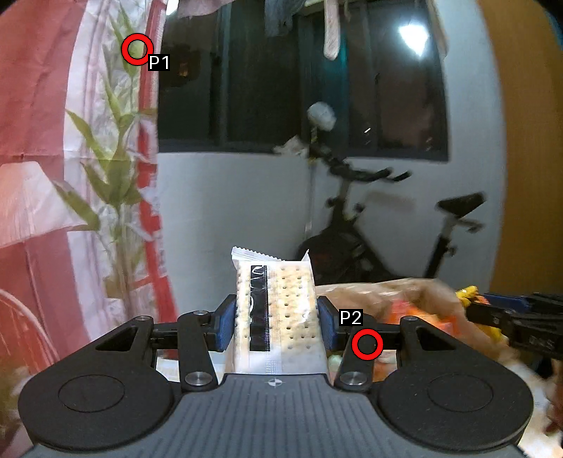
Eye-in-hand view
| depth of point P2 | 7.6 centimeters |
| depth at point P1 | 49.2 centimeters |
